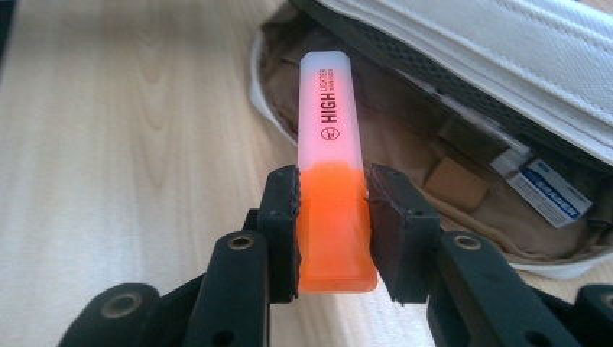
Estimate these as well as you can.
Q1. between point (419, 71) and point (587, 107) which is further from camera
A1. point (419, 71)

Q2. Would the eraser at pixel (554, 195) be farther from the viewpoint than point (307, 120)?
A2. yes

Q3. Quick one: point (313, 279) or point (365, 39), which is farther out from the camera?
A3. point (365, 39)

